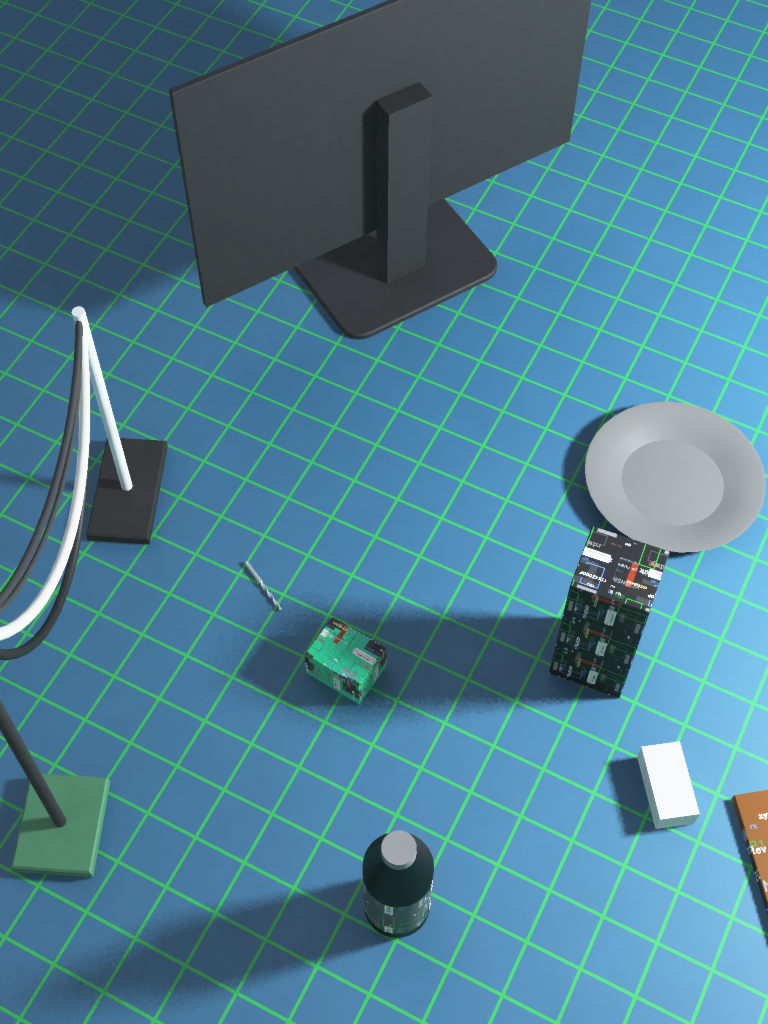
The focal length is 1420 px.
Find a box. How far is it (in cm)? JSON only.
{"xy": [607, 610], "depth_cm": 131.7}
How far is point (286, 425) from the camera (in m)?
1.631
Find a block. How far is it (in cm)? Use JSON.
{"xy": [668, 785], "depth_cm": 137.5}
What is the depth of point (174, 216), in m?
1.800
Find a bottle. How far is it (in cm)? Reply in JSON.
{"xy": [397, 884], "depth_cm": 121.6}
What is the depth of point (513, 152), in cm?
171.5
